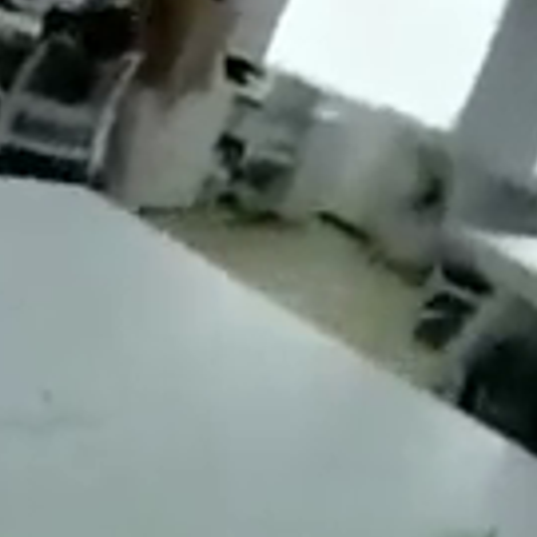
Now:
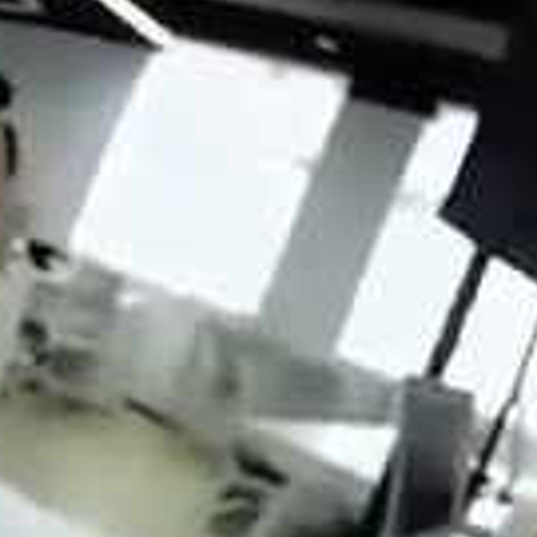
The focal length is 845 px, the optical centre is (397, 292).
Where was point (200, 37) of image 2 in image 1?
out of view
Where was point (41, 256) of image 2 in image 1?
[238, 72]
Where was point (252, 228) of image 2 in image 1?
[449, 46]
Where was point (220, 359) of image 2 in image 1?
[421, 173]
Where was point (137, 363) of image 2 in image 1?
[336, 177]
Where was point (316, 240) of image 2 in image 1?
[515, 59]
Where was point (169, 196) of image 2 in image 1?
[366, 14]
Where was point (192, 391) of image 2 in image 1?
[389, 205]
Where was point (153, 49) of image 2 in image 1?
out of view
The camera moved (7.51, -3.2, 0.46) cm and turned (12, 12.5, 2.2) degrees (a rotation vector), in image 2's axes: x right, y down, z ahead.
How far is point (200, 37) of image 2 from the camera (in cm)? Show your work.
In image 1: out of view, so can't triangulate
Estimated depth ~ 560.6 cm
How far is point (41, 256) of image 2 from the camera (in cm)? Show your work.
In image 1: (238, 72)
Lens distortion: too large to triangulate
Estimated depth ~ 436.8 cm
